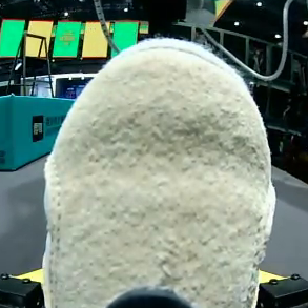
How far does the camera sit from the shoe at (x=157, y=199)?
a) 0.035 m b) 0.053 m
b
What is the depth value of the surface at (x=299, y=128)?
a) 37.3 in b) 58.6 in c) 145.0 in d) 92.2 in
d
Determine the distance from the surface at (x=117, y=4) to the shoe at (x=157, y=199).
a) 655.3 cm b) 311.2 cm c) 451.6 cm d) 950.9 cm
a
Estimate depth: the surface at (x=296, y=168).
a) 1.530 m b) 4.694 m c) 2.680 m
c
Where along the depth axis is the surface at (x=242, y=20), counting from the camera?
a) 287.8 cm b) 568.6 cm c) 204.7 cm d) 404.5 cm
d
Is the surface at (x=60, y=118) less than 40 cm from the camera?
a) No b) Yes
a
